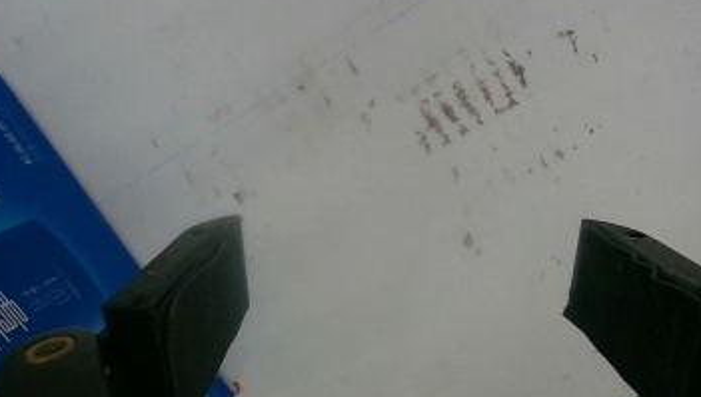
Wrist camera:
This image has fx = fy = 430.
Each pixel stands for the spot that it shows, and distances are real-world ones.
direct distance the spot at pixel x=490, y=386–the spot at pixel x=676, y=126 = 0.199 metres.
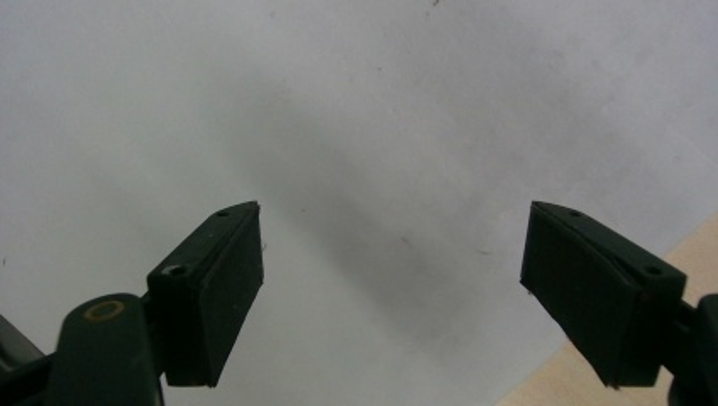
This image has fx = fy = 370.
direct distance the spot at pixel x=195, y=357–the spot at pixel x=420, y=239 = 0.085 metres.
